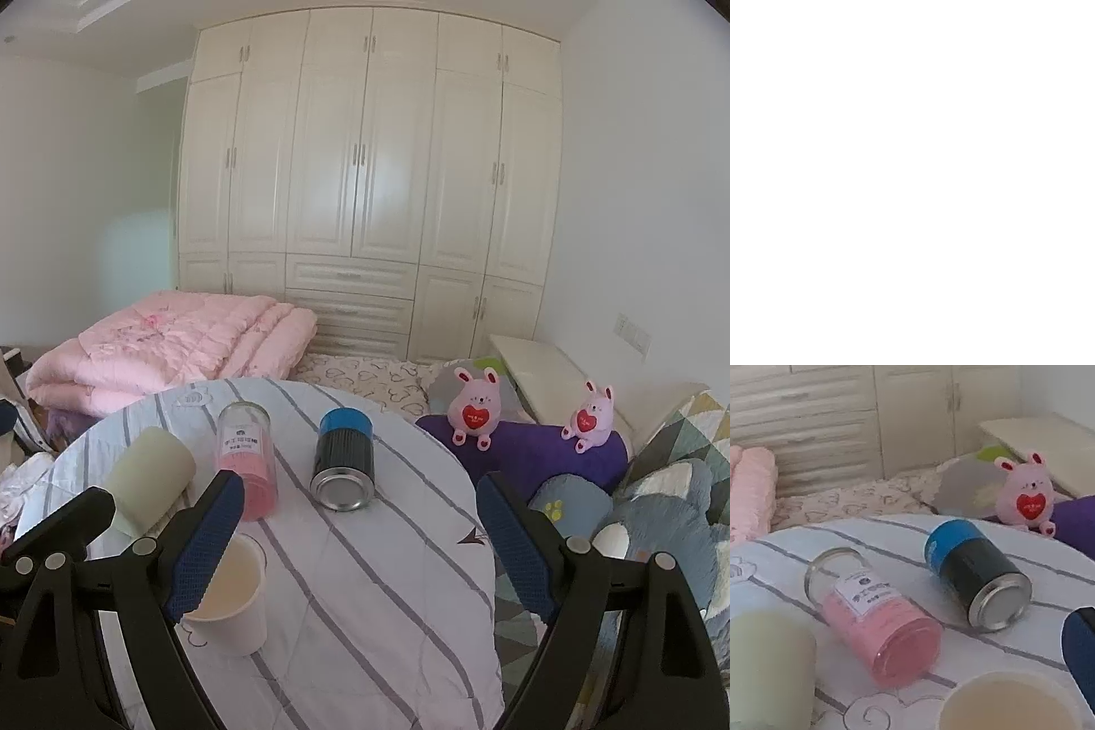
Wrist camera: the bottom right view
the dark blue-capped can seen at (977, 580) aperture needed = 6.0 centimetres.
